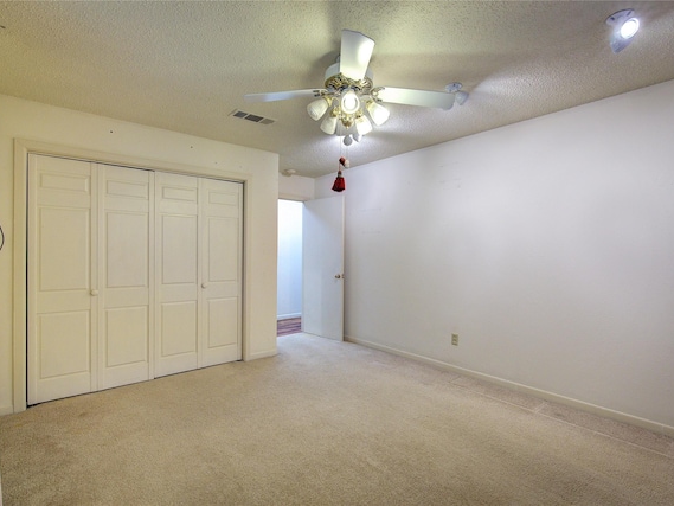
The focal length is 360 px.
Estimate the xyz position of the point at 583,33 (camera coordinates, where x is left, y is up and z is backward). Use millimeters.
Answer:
(-1344, 1197, -1984)

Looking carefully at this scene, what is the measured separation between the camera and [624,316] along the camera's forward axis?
271 centimetres

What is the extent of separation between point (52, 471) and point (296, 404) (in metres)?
1.58

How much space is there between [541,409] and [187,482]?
2649mm

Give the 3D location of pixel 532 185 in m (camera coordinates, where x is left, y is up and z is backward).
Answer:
(-1.73, 0.60, -3.22)

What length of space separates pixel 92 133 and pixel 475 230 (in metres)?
3.64

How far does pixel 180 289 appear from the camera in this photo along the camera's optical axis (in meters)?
3.62

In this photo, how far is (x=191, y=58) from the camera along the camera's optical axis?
219 cm

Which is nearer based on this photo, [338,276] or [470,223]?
[470,223]

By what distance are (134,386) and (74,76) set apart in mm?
2576

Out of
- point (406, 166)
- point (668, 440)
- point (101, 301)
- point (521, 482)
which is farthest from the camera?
point (406, 166)

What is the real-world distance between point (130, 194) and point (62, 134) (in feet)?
2.24

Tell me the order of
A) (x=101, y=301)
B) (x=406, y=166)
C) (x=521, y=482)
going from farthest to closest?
(x=406, y=166) > (x=101, y=301) > (x=521, y=482)

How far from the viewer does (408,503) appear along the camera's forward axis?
5.97ft

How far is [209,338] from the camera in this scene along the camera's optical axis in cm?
383

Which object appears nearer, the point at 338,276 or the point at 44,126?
the point at 44,126

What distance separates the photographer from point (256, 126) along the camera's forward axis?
11.0ft

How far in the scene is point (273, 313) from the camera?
14.0 feet

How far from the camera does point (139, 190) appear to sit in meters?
3.35

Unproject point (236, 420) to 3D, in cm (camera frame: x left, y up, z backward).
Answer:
(75, -124, -264)

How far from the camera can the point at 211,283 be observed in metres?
3.84

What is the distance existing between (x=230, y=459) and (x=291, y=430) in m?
0.48

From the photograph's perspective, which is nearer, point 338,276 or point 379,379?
point 379,379
